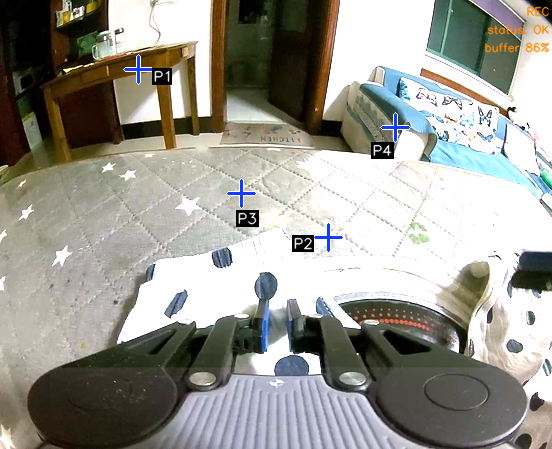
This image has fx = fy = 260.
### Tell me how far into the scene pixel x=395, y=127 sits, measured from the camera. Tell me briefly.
The camera sees pixel x=395, y=127 at a depth of 111.1cm.

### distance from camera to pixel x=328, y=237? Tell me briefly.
In this image, the depth of pixel x=328, y=237 is roughly 22.2cm.

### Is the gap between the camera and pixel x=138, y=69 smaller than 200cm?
yes

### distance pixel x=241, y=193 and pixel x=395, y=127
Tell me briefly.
Straight-line distance, pixel x=241, y=193 to pixel x=395, y=127: 118.8cm.

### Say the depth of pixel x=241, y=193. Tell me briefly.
From the viewpoint of this photo, pixel x=241, y=193 is 25.6cm away.

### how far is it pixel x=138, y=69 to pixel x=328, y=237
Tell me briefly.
Pixel x=138, y=69 and pixel x=328, y=237 are 119.8cm apart.

